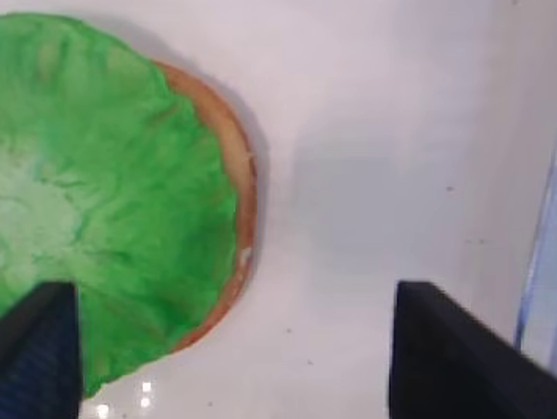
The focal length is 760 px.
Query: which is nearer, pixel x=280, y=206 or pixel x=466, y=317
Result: pixel x=466, y=317
